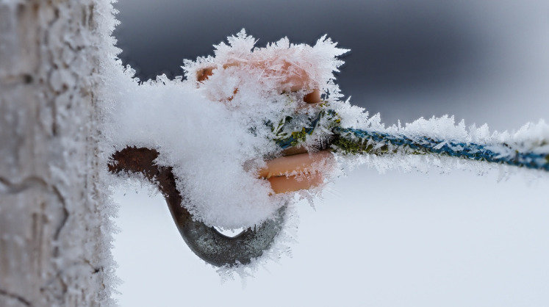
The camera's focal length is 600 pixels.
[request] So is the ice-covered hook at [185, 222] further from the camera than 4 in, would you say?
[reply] Yes.
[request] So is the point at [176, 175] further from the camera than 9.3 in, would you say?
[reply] No.
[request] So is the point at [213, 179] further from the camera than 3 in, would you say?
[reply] Yes.
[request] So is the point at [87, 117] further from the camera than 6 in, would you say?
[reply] No.
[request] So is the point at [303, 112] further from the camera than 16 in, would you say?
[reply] No.
